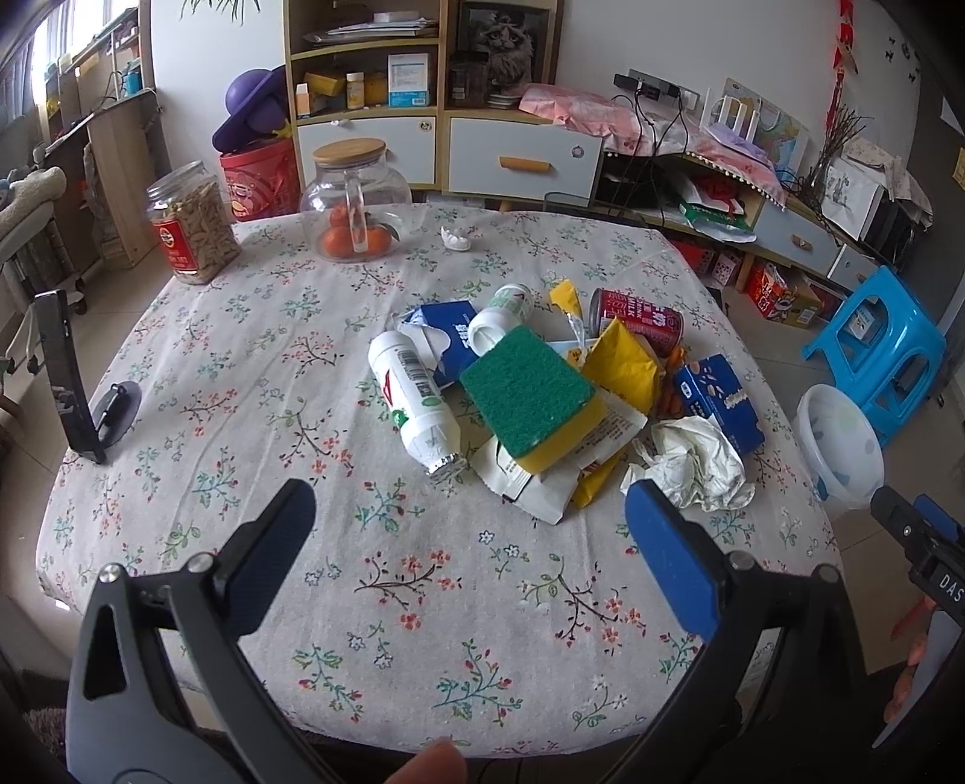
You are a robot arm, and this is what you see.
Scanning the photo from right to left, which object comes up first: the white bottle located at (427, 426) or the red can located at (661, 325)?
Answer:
The red can.
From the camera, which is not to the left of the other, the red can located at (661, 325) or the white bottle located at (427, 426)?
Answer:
The red can.
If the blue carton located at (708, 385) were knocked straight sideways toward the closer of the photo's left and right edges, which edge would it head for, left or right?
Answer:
Right.
